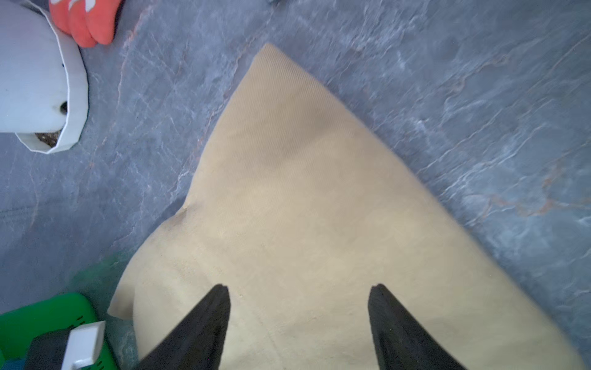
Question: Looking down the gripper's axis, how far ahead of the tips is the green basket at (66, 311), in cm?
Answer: 11.3 cm

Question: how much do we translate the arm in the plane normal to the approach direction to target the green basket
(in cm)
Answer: 31.0 cm left / 18.3 cm down

